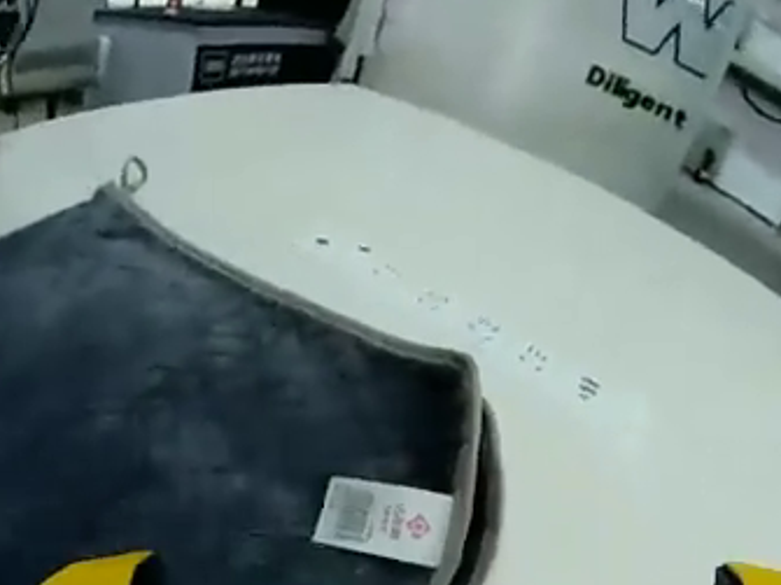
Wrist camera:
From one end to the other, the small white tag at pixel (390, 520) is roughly 5.0 centimeters.
